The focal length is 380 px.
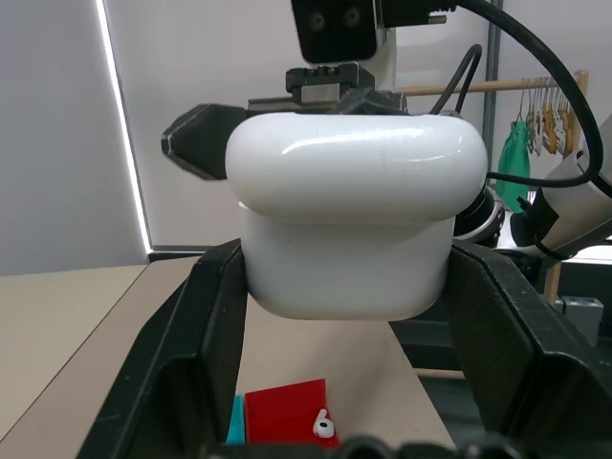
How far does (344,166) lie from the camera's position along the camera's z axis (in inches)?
2.78

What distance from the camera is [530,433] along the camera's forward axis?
6.4 cm

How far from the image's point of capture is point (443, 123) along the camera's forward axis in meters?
0.074

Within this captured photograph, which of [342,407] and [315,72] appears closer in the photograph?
[315,72]

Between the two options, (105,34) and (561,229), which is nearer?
(561,229)

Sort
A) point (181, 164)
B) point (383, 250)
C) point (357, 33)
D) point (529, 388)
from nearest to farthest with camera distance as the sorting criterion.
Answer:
point (529, 388) < point (383, 250) < point (181, 164) < point (357, 33)

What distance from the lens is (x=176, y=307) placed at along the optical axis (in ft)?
0.224

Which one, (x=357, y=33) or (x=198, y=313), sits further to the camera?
(x=357, y=33)

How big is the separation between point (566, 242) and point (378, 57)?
0.794 feet

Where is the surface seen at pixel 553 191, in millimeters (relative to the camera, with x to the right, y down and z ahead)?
(203, -32, 303)

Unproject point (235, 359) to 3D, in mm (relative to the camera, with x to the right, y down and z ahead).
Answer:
(-15, 28, 81)

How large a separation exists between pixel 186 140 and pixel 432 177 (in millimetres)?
80

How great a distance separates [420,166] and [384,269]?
2.8 centimetres

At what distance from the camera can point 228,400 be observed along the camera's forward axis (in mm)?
71

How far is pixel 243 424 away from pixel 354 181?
0.951ft

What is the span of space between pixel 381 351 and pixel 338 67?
32.4cm

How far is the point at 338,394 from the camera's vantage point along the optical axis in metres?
0.352

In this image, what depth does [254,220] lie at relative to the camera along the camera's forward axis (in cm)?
8.4

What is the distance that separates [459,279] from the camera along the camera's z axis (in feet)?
0.285

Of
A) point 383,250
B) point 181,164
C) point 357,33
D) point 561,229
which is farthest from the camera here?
point 561,229

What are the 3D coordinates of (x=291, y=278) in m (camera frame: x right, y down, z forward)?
(-0.004, 0.012, 0.090)

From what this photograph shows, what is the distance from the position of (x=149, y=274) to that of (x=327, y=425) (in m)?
0.506

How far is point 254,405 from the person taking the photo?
312 mm
